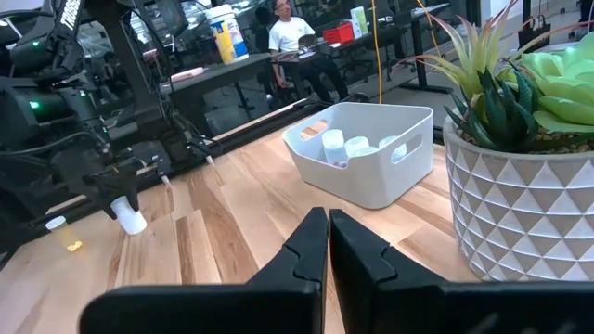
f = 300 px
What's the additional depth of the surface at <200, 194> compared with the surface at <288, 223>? 0.167 metres
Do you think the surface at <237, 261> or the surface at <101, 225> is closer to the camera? the surface at <237, 261>
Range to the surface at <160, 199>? 0.610 metres
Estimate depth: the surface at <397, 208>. 0.364 metres
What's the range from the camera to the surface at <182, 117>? 0.702 metres
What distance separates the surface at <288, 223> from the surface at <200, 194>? 0.242 metres
